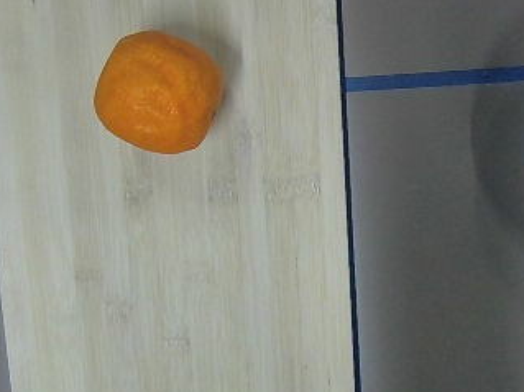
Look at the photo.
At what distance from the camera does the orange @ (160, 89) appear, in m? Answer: The depth is 0.440m.
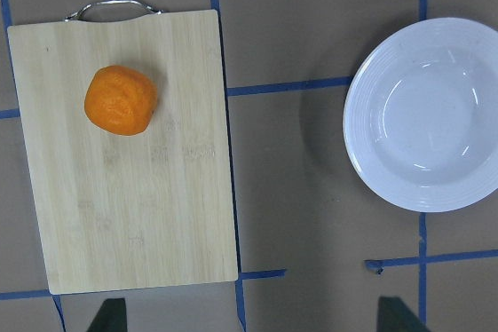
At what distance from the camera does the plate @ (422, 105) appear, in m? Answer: The depth is 0.492m.
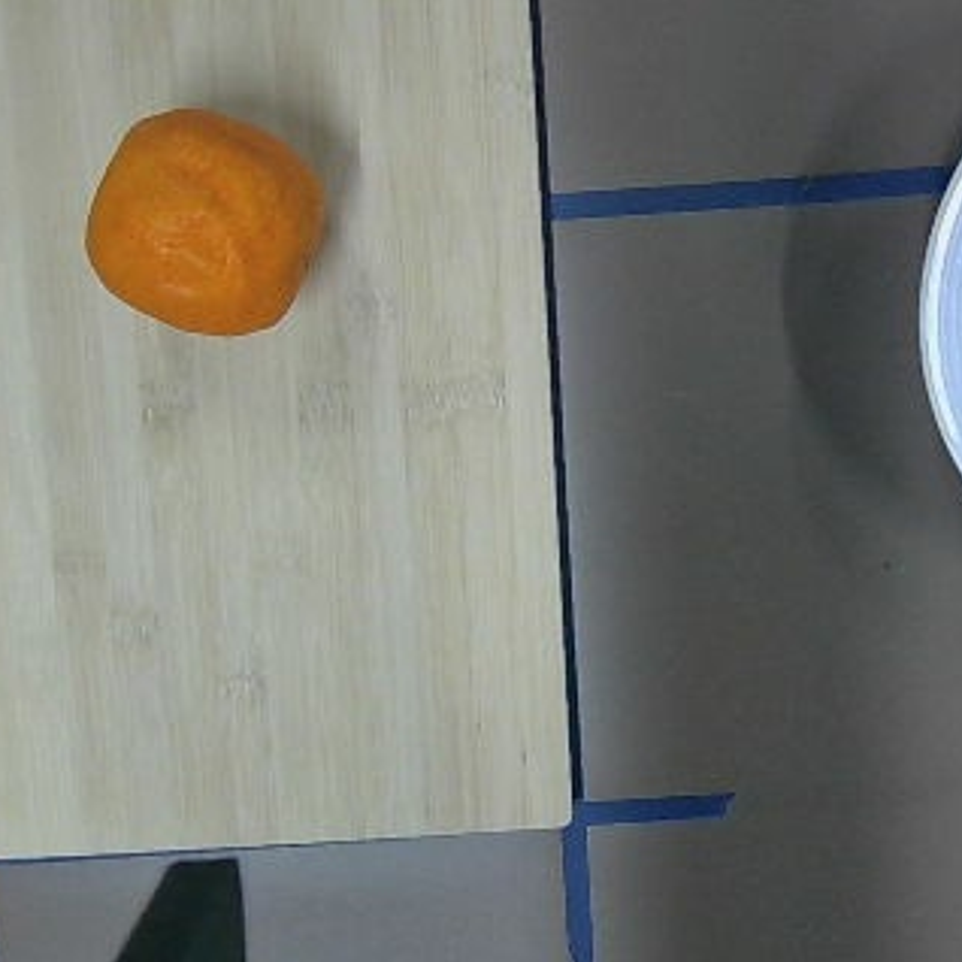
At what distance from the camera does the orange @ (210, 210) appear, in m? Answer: The depth is 0.440m.
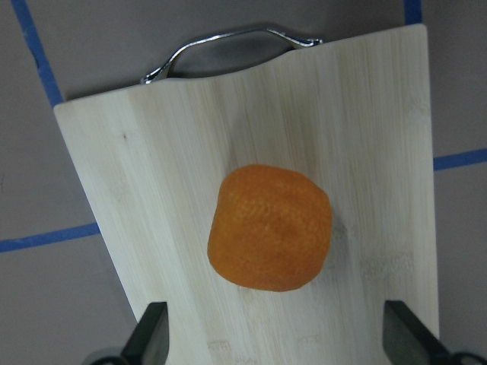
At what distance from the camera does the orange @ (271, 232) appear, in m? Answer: The depth is 0.182m.
